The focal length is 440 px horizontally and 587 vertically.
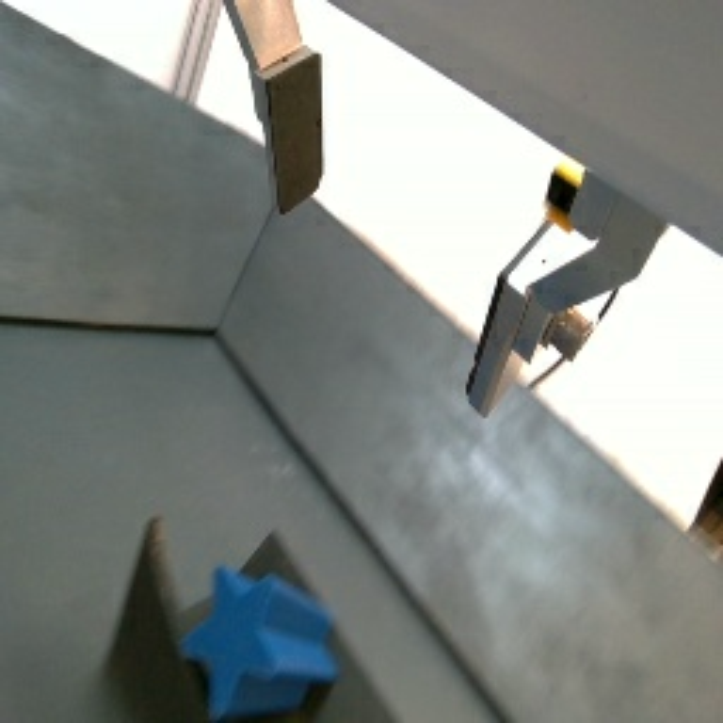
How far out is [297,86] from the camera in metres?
0.130

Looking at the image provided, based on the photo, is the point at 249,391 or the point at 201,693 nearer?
the point at 201,693

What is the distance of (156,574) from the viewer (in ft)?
0.658

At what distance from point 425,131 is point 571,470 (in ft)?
1.379

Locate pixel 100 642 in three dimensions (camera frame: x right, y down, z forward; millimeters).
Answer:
(-135, 111, 233)

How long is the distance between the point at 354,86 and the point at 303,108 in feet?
2.147

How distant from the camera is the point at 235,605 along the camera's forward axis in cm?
18.4

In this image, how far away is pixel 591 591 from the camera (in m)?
0.365

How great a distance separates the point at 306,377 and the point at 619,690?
34.4 cm

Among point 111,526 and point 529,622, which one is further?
point 529,622

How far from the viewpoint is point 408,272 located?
2.116 feet

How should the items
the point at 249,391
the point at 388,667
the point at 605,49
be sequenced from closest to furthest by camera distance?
the point at 605,49 < the point at 388,667 < the point at 249,391

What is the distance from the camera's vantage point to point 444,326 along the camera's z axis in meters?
0.499

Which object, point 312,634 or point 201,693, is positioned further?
point 312,634

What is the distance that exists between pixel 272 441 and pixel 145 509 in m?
0.153

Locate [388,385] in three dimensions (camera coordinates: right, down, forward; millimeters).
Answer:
(37, 16, 470)

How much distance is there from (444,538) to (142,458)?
0.258 m

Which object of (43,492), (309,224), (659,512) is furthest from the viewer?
(309,224)

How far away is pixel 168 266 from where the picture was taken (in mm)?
482

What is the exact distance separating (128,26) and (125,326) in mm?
616

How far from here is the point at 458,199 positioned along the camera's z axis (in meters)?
0.615

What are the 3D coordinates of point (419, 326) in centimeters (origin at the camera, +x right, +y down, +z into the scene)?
(7.5, -3.3, 50.2)

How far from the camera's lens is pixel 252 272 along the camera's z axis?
0.565 m
